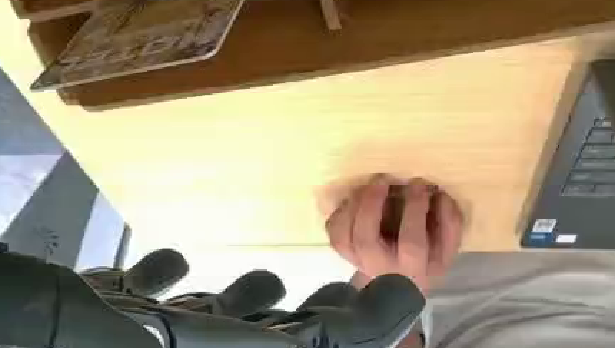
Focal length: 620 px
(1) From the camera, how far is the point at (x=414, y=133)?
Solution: 46.8 centimeters
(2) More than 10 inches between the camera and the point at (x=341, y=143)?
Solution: Yes
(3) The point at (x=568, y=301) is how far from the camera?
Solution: 83.2 centimeters
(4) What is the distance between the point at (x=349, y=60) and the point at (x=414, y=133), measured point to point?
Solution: 28.7 centimeters
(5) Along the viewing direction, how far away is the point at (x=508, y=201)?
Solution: 55.4 centimeters
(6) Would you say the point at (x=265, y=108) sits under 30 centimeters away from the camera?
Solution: No
